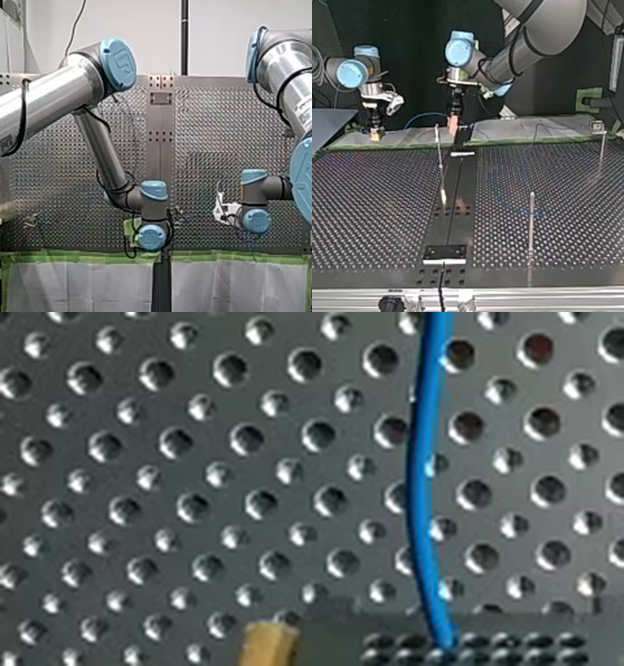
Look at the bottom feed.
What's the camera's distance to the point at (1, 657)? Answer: 13.8 inches
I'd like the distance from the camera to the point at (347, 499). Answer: 11.7 inches
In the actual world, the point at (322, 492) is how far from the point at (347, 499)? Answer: 0.3 inches
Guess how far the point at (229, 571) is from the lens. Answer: 12.4 inches
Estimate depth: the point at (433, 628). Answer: 4.5 inches
